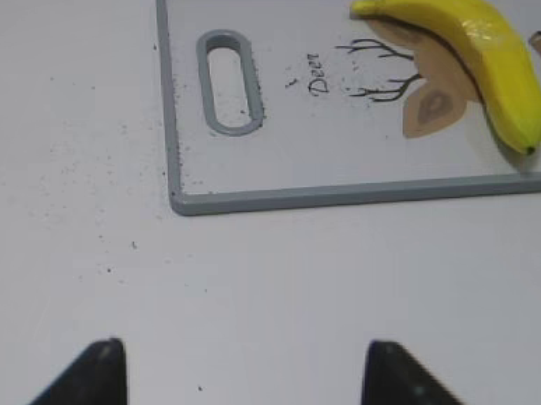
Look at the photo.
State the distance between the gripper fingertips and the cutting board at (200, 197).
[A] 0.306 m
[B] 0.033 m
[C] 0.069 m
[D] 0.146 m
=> A
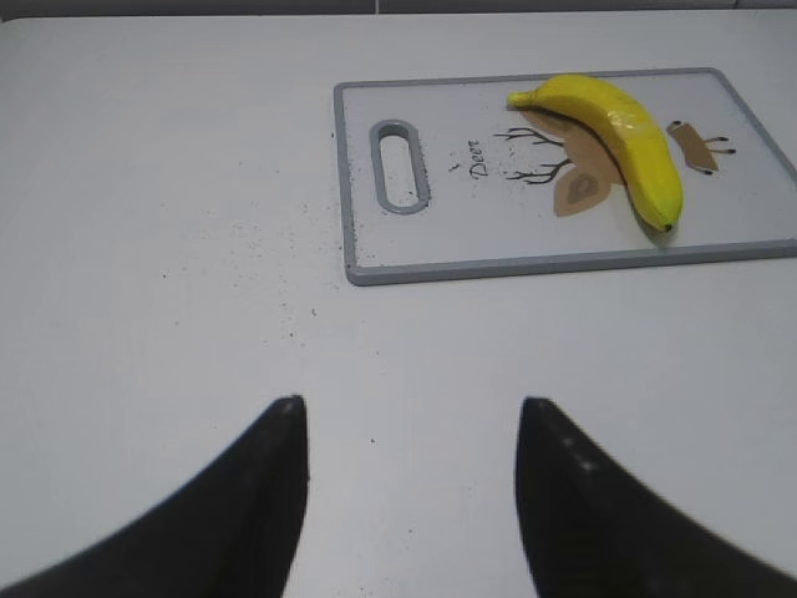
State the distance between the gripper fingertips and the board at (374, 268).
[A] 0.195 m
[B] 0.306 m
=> B
